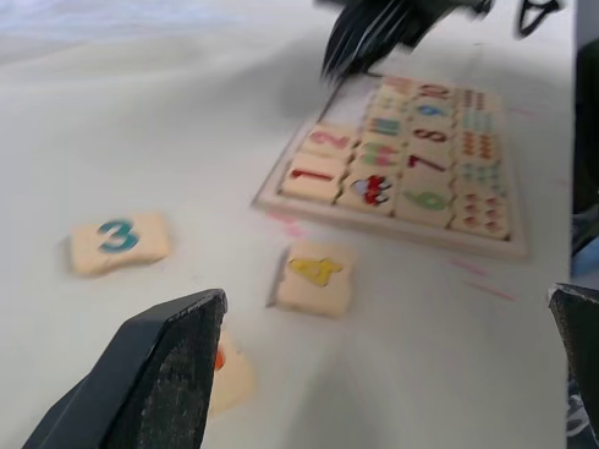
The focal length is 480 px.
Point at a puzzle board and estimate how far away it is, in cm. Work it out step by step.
Position in the image: (405, 158)
Edges: (295, 135), (513, 179)
Apparent span = sqrt((513 - 295)**2 + (179 - 135)**2) = 222 px
Actual span ~ 12.9 cm
Depth = focal length * actual span / apparent span = 480 * 12.9 / 222 = 27.9 cm
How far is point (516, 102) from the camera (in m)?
0.372
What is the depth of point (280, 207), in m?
0.230
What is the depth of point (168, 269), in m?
0.191
